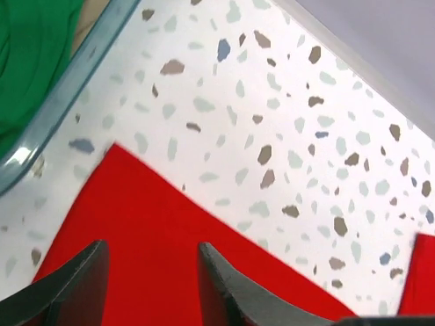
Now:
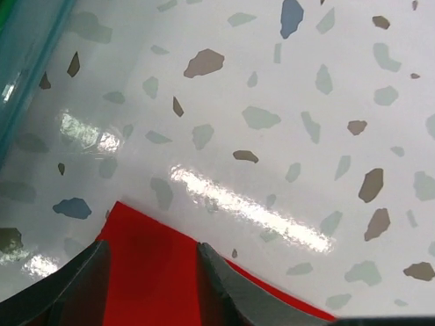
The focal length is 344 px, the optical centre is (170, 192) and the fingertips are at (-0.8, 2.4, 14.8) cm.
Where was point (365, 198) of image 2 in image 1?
[261, 162]
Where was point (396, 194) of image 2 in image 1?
[278, 162]
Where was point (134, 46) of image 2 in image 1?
[132, 50]
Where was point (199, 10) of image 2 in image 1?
[171, 36]
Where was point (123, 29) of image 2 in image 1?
[126, 38]
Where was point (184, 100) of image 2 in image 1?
[159, 87]
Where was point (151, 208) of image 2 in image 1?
[133, 151]
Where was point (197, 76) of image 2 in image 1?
[167, 75]
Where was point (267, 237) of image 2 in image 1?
[204, 179]
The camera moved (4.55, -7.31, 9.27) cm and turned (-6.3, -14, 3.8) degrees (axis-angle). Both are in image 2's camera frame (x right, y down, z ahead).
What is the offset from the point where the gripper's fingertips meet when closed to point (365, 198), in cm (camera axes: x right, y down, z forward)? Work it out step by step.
Same point in image 1: (261, 162)
Lens distortion: small
Corrected for the turn = (261, 162) rotated by (6.3, 14, -3.8) degrees = (358, 108)
Disparity in y = 108 - 198 = -90 px
Pixels from centre = 108 - 192 = -84 px
Depth = (focal length * move down - pixels from centre * move ahead) / disparity = (344 * (-7.31) - (-84) * 9.27) / (-90) = (-2514.64 - (-778.68)) / (-90) = -1735.96 / (-90) = 19.3 cm
Right of the camera = (x - centre x) * depth / focal length = (365 - 170) * 19.3 / 344 = 10.9 cm
Down from the camera = (y - centre y) * depth / focal length = (198 - 192) * 19.3 / 344 = 0.3 cm
From the fingertips = (right, down, depth) - fingertips = (10.9, 0.3, 19.3) - (-0.8, 2.4, 14.8) = (11.7, -2.1, 4.5) cm
Between the fingers? no
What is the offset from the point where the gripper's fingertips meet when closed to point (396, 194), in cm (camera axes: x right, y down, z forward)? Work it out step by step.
Same point in image 1: (278, 162)
Lens distortion: small
Corrected for the turn = (278, 162) rotated by (6.3, 14, -3.8) degrees = (379, 106)
Disparity in y = 106 - 194 = -88 px
Pixels from centre = 106 - 192 = -86 px
Depth = (focal length * move down - pixels from centre * move ahead) / disparity = (344 * (-7.31) - (-86) * 9.27) / (-88) = (-2514.64 - (-797.22)) / (-88) = -1717.42 / (-88) = 19.5 cm
Right of the camera: about 13.0 cm
Down from the camera: about 0.1 cm
From the fingertips = (right, down, depth) - fingertips = (13.0, 0.1, 19.5) - (-0.8, 2.4, 14.8) = (13.8, -2.3, 4.7) cm
Between the fingers? no
